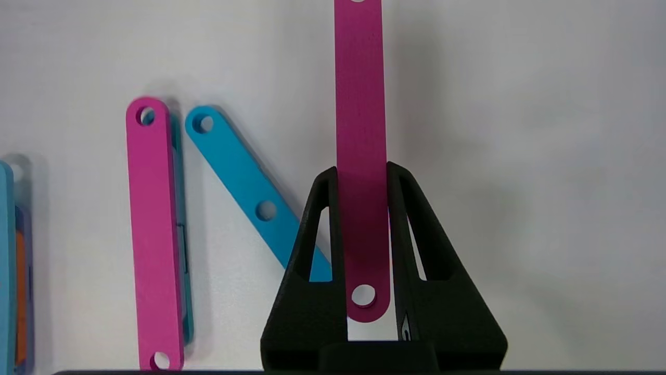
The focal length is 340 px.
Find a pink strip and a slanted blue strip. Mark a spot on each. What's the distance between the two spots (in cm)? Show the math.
Pink strip: pixel (359, 48), depth: about 12.2 cm
Slanted blue strip: pixel (237, 168), depth: about 15.7 cm
Gap in the image plane: about 6.8 cm
Depth gap = 15.7 - 12.2 = 3.5 cm
Total distance = sqrt(gap in the image plane^2 + depth gap^2) = sqrt(6.8^2 + 3.5^2) = 7.6 cm
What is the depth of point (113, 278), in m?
0.167
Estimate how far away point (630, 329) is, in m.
0.147
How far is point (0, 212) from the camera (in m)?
0.159
